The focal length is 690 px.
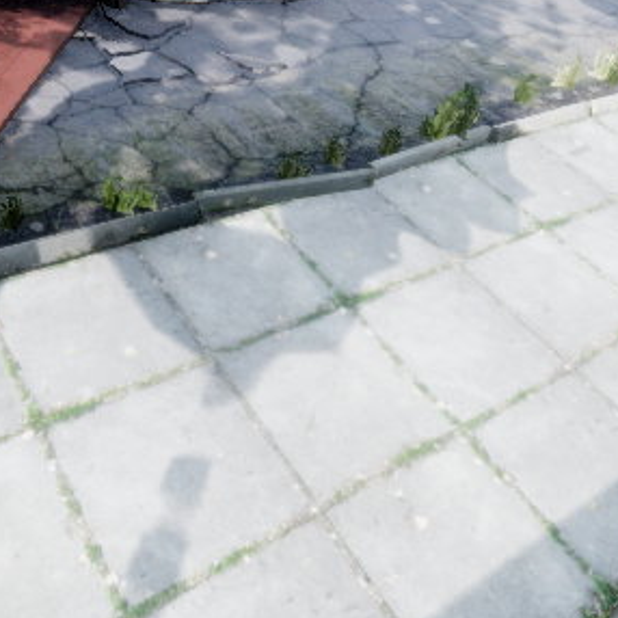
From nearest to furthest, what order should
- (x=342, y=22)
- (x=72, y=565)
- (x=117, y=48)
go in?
(x=72, y=565) < (x=117, y=48) < (x=342, y=22)

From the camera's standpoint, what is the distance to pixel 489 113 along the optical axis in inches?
263

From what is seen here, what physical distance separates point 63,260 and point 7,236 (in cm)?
41

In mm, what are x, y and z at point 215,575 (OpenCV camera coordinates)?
(-427, 1132, 3113)

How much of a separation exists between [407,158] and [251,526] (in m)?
3.32

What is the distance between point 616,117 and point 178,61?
14.6ft

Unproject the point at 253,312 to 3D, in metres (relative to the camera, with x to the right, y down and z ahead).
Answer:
(-0.35, 0.00, 4.19)

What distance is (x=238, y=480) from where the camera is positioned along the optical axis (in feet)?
11.3

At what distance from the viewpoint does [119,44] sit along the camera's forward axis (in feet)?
19.5

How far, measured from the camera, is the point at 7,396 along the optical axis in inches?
133

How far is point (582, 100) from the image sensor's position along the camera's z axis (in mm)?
7320

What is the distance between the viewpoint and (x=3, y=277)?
153 inches

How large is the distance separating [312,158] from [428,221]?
1.04 metres

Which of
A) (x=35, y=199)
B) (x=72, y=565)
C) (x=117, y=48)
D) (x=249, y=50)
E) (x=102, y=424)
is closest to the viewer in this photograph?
(x=72, y=565)

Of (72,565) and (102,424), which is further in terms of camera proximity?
(102,424)

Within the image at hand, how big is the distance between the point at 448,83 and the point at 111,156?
3.69 m

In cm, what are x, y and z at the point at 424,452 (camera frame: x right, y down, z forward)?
(58, 73, 383)

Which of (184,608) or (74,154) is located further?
(74,154)

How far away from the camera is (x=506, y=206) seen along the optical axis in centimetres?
563

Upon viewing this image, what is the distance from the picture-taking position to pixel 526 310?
15.7 ft

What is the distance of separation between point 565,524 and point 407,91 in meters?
4.26

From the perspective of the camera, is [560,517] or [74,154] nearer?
[560,517]

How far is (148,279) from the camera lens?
4.16m
